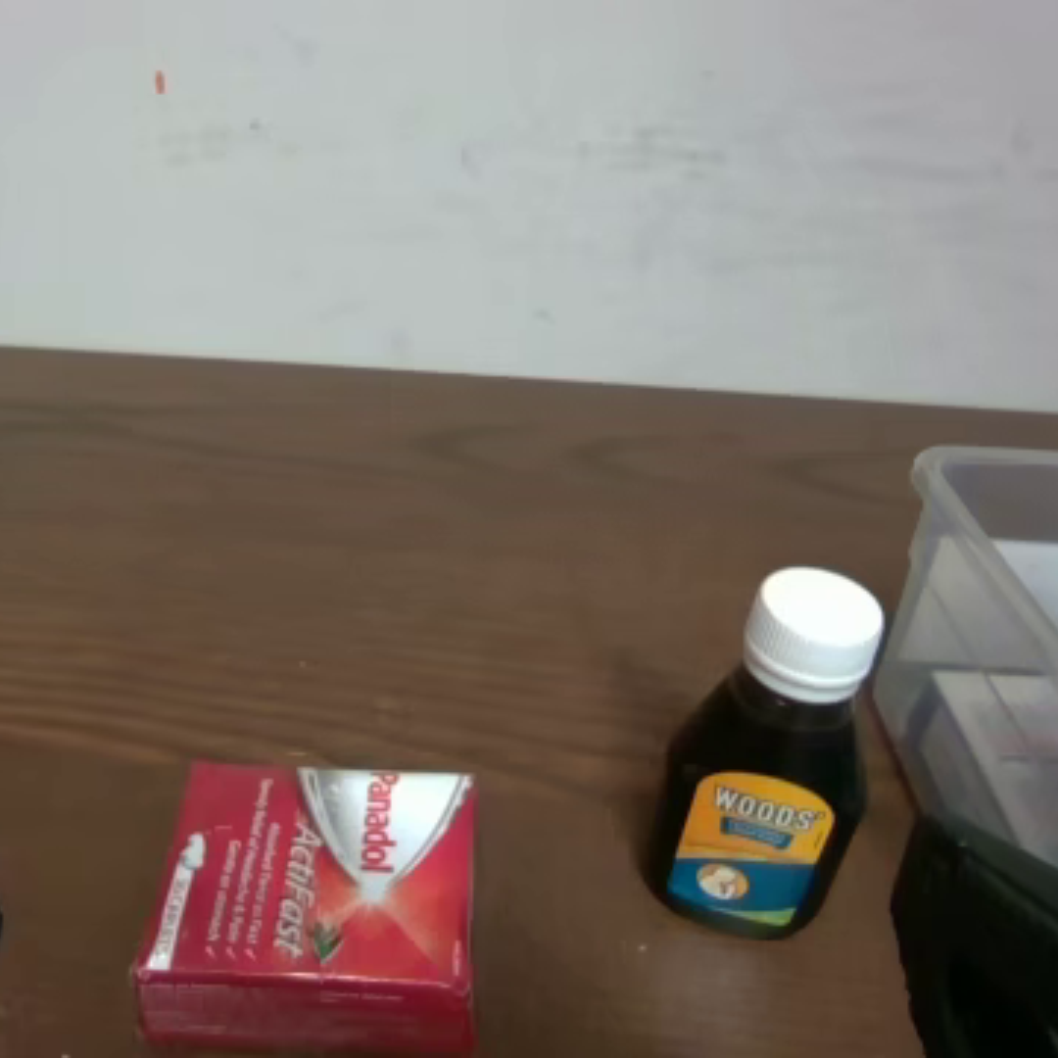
Edge to edge, how wide is the bottle, in millimetres? Roughly is fine. Reply in plain English. -> The width of the bottle is 49 mm.
If I'm looking through this camera, how far away is the red box, in millimetres? Roughly is fine. Reply in plain English. -> Seen from the camera, the red box lies at a depth of 238 mm.
Tell me the width of the white cap in the real world. [millimetres] Roughly is fine. Reply in plain English. -> From the image, the width of the white cap is estimated at 29 mm.
From the camera, how far is the bottle, in millimetres? Roughly is fine. Reply in plain English. -> The bottle sits 247 mm from the camera.
